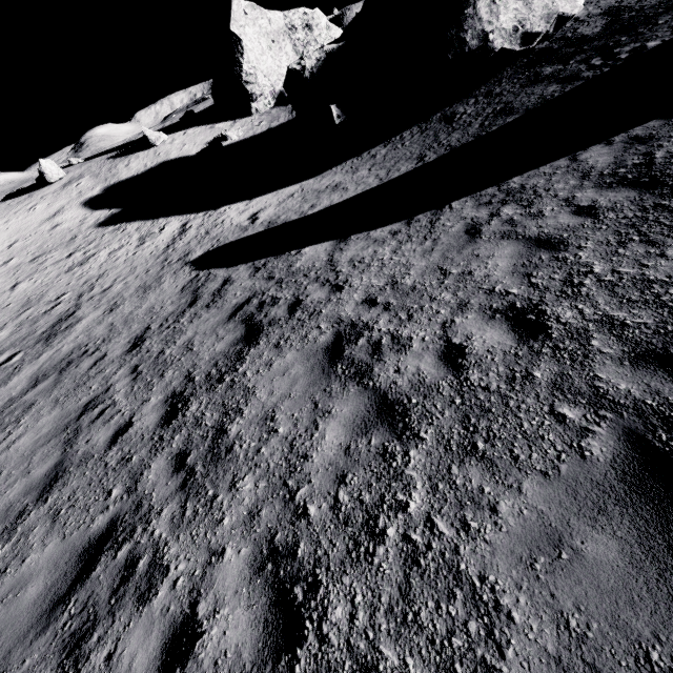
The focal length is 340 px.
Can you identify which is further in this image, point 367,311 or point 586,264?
point 367,311

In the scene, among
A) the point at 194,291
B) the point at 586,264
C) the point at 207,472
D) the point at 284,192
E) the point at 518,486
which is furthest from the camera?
the point at 284,192

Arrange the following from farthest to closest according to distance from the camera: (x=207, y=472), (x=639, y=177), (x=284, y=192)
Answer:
(x=284, y=192), (x=639, y=177), (x=207, y=472)

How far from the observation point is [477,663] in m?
2.17

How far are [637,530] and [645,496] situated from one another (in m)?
0.27

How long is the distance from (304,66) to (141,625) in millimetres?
20923

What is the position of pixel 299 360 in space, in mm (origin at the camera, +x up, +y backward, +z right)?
(-407, -5789, -642)

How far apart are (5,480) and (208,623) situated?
583 cm

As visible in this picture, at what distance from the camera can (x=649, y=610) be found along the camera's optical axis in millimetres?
2031

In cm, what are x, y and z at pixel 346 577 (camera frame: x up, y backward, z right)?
(-205, -286, 8)

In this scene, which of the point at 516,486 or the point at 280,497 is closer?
the point at 516,486

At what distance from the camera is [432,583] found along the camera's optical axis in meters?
2.60

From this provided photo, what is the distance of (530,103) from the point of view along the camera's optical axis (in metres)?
12.2

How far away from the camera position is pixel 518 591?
2352 millimetres

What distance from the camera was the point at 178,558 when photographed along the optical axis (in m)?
3.62

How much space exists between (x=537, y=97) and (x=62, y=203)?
31221 millimetres

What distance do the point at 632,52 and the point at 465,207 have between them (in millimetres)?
9710

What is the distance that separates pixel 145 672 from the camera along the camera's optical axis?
9.42ft

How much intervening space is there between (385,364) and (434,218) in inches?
212

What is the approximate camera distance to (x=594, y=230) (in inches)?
214

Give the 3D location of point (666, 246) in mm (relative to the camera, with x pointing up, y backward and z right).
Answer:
(1192, -4461, 4370)

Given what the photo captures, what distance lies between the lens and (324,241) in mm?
10469

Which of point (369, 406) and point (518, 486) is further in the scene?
point (369, 406)
